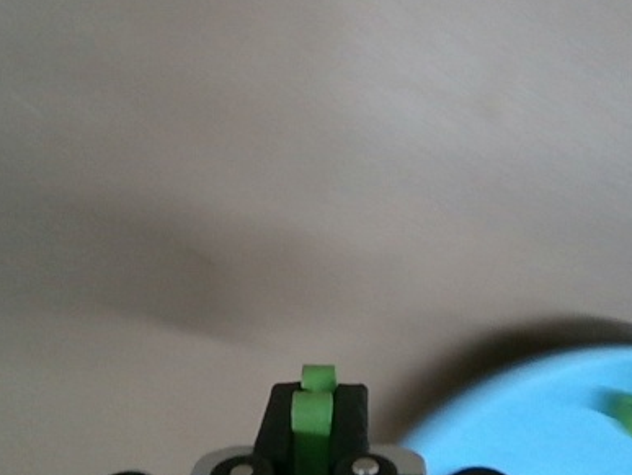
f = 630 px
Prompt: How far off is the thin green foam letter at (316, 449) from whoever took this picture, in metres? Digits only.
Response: 0.138

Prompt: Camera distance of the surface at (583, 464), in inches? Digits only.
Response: 9.9

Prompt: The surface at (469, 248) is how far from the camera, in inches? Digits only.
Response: 9.0

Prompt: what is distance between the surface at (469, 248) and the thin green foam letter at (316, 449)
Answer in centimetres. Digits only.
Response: 11.4

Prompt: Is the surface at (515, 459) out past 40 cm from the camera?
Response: nope

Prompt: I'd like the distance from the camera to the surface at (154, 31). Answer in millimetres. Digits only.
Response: 201

